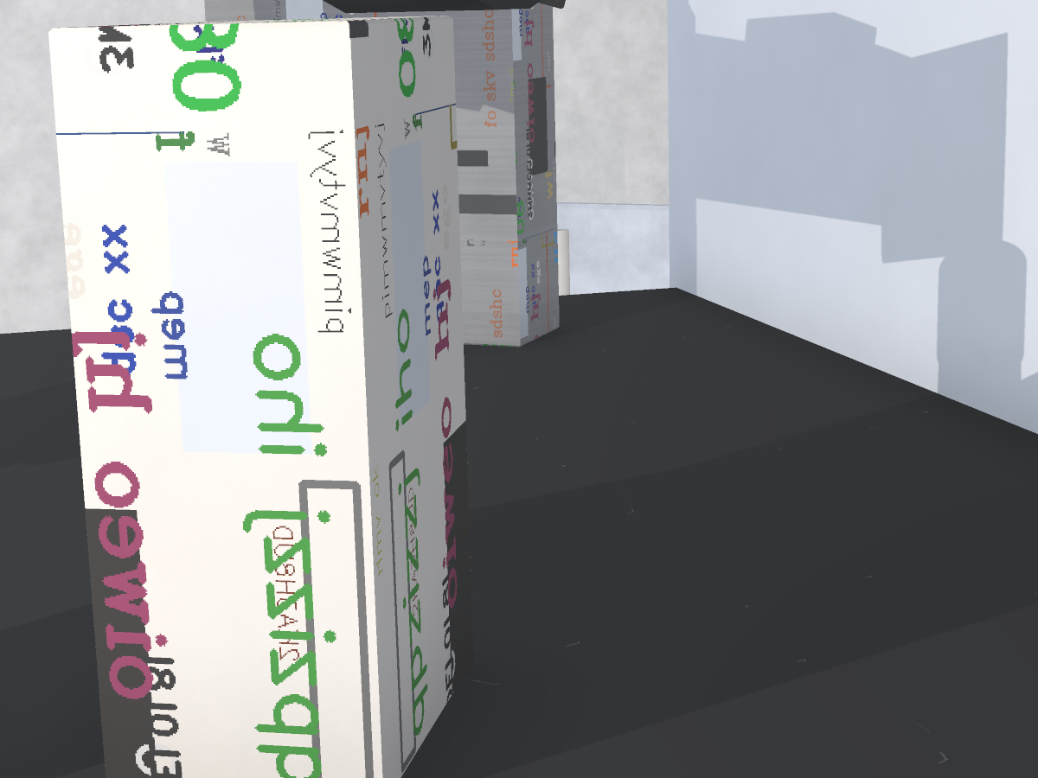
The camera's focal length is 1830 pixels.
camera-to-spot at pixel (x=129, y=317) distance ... 15.2 inches
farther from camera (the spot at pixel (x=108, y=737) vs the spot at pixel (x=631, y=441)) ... the spot at pixel (x=631, y=441)
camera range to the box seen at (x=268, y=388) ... 15.0 inches
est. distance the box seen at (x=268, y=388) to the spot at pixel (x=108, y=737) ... 3.5 inches
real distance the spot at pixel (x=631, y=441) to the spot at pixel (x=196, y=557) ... 13.7 inches
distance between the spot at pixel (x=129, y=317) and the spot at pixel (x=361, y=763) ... 4.2 inches
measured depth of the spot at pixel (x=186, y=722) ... 15.8 inches
